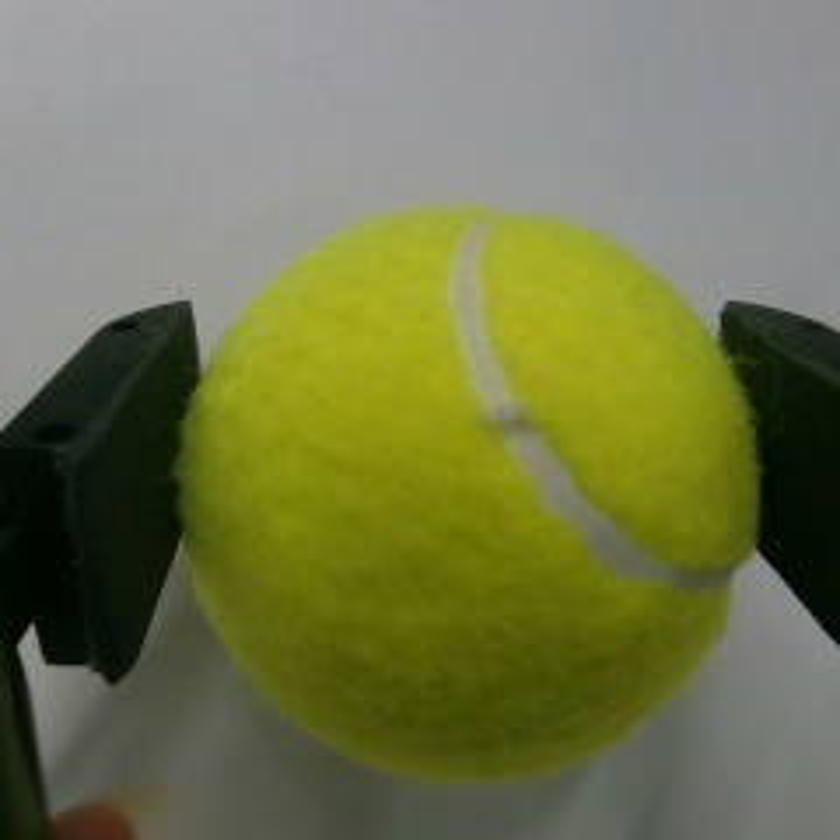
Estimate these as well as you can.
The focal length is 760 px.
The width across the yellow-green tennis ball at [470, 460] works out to 0.063 m.
